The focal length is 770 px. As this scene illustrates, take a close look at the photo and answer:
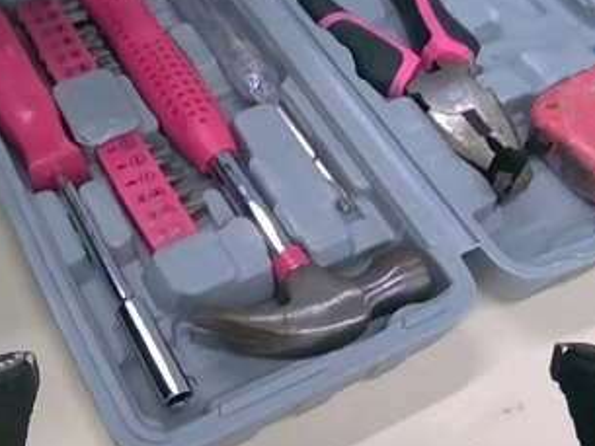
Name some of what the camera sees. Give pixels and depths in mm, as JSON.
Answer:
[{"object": "pink screwdriver", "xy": [14, 82], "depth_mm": 265}, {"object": "hammer", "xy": [318, 304], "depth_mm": 231}]

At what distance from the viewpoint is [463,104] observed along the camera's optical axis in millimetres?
287

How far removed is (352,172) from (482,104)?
58 mm

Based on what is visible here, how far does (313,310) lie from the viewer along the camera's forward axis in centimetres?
23.0

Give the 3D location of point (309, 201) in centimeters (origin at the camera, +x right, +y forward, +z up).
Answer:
(0.3, 25.6, 0.7)

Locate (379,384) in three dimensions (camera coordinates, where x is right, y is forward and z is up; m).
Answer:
(0.025, 0.237, -0.050)

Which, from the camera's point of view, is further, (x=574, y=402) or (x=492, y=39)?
(x=492, y=39)

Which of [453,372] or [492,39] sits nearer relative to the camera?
[453,372]

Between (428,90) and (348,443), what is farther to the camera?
(428,90)

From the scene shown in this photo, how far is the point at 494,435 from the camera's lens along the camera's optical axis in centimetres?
23.1

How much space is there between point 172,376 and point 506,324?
11.2 centimetres

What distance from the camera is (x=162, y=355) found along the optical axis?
214mm

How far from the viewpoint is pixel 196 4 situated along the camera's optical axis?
307 mm

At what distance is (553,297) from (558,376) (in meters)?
0.164

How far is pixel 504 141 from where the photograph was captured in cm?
27.9

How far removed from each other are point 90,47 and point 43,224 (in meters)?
0.084

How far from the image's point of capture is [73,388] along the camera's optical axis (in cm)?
22.0

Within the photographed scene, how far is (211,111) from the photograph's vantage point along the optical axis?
0.885 ft
